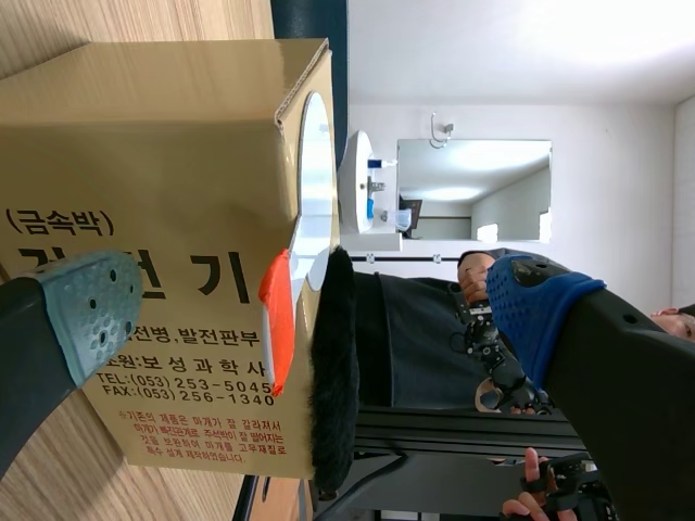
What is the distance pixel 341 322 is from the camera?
165 mm

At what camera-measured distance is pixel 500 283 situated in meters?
0.11

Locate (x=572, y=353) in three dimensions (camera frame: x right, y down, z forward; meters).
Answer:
(0.043, 0.019, 0.083)

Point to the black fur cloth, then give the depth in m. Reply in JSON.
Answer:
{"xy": [335, 370], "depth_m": 0.160}

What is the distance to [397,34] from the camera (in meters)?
1.93

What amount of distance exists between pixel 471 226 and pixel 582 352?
10.787ft

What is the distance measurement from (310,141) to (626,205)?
9.420ft

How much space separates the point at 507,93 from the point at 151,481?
104.95 inches

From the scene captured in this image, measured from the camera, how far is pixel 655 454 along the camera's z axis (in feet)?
0.20

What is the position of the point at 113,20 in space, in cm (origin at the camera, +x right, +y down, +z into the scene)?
(-11.3, -11.2, 19.6)

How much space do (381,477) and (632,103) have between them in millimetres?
2684

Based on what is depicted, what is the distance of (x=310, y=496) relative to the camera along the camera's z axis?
792mm

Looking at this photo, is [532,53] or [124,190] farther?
[532,53]

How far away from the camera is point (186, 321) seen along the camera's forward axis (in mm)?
148

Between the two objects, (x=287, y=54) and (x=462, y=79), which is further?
(x=462, y=79)

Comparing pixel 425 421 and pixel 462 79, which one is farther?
pixel 462 79

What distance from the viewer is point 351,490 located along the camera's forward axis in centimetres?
75.7

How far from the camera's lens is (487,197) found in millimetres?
3278
